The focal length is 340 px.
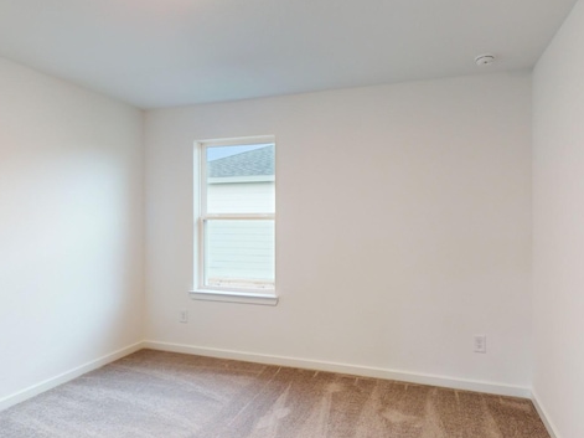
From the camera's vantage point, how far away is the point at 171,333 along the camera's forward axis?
12.0 ft

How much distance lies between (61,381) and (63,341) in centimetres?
31

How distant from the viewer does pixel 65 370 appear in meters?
3.05

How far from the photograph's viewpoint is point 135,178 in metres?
3.69

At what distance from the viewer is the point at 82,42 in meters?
2.35

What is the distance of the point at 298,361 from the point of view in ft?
10.1

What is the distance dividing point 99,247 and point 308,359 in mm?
2169

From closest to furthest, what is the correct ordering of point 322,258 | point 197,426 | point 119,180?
point 197,426
point 322,258
point 119,180

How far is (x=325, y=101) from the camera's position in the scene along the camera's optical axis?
2.97m

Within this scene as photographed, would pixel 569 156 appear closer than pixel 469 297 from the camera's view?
Yes

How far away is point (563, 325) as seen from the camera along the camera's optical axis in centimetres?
170

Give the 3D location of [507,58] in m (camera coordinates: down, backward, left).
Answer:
(-1.11, -2.18, -1.51)

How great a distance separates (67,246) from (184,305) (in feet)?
3.72

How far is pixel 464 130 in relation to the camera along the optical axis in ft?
8.22

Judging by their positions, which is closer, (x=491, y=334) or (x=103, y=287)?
(x=491, y=334)

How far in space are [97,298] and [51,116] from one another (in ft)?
5.23

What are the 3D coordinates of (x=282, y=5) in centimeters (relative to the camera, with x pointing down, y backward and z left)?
(-111, -179, 4)

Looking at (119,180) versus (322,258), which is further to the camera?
(119,180)

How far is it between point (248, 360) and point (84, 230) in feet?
6.15

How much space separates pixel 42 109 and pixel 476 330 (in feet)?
12.4

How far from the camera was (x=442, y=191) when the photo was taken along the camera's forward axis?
8.44 feet

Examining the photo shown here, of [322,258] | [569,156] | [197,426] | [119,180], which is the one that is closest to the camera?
[569,156]

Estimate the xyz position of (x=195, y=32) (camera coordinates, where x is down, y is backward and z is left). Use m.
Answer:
(-1.12, -2.14, 0.57)
